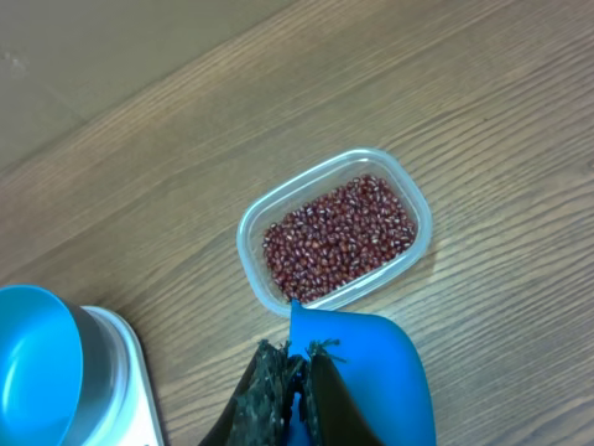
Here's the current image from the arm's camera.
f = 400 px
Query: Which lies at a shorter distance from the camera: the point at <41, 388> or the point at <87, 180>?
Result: Closer: the point at <41, 388>
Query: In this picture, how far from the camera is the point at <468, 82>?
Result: Estimated at 43.1 cm.
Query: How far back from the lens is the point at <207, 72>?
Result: Around 53.4 cm.
